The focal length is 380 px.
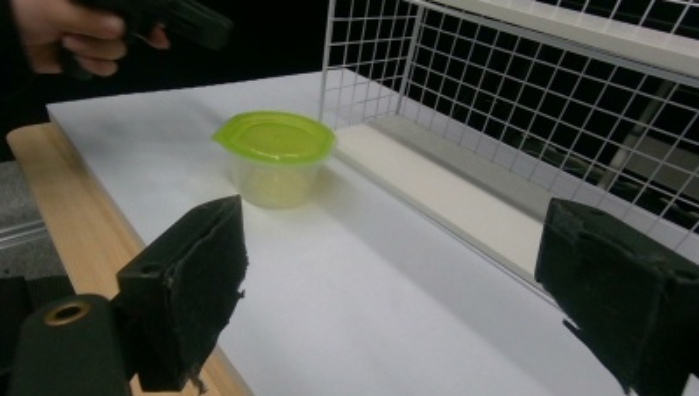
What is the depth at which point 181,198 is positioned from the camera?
0.357m

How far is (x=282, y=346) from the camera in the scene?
0.249 meters

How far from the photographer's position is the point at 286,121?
382 mm

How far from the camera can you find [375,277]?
31.1 cm

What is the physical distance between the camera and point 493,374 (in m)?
0.253

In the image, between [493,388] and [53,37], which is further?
[53,37]

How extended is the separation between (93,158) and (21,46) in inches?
4.60

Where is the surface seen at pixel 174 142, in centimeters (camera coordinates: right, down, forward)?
(-20.0, -6.3, 43.6)

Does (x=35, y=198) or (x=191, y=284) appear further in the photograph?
(x=35, y=198)

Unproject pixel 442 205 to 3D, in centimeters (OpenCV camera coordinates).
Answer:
(9.5, 0.8, 38.8)

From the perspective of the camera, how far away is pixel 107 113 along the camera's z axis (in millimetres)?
470

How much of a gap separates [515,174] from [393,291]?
26.0cm

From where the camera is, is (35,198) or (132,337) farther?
(35,198)

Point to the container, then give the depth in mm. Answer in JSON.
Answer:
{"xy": [275, 156], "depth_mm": 325}

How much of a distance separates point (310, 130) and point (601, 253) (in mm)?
324

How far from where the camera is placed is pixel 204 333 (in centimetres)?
7.7

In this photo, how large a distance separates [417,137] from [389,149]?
6.1 cm

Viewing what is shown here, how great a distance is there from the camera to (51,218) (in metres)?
0.328
